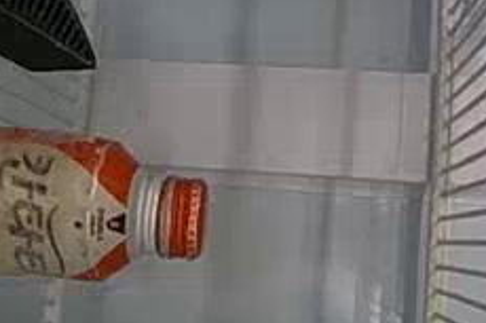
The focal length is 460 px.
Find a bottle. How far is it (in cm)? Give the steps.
Location: (15, 201)
Endpoints: (40, 273), (50, 134)
Apparent size = √((50 - 40)² + (273 - 134)²) = 139 px
Real size ≈ 5.8 cm
Depth = focal length × real size / apparent size = 460 × 5.8 / 139 = 19.2 cm
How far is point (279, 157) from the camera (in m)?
0.349
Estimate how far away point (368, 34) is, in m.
0.361
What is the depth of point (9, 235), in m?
0.178
